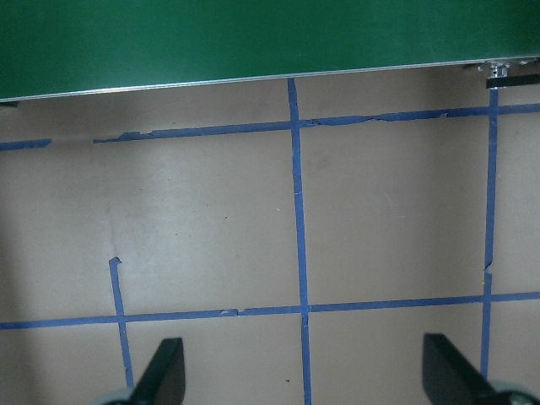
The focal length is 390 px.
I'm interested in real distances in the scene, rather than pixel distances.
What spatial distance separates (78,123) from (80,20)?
131mm

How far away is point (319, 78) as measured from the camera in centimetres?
46.5

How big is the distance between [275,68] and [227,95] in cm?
9.7

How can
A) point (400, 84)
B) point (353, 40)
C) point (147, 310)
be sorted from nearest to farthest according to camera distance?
point (353, 40), point (400, 84), point (147, 310)

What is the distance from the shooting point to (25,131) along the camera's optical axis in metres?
0.481

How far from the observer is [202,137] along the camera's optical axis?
0.479m

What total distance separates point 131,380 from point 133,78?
404 mm

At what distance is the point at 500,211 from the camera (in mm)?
489

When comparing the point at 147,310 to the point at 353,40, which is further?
the point at 147,310

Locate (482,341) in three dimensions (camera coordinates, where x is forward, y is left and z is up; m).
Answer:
(0.520, -0.279, -0.187)

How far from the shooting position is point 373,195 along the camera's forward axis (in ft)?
1.602

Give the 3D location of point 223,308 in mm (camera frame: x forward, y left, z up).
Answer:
(519, 67, -142)

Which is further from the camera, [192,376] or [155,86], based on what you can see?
[192,376]

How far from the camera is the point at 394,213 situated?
492 millimetres

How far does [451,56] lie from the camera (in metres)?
0.389

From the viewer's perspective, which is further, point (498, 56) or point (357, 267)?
point (357, 267)

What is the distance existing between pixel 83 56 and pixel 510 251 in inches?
21.61

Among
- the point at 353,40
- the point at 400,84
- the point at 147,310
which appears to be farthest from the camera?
the point at 147,310

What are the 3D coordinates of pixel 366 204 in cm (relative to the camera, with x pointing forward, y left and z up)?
(49.0, -11.7, -0.3)

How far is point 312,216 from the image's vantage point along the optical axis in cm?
49.4

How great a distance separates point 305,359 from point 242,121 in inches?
12.91

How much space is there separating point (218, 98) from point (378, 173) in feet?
0.707

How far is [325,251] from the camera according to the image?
50.2cm
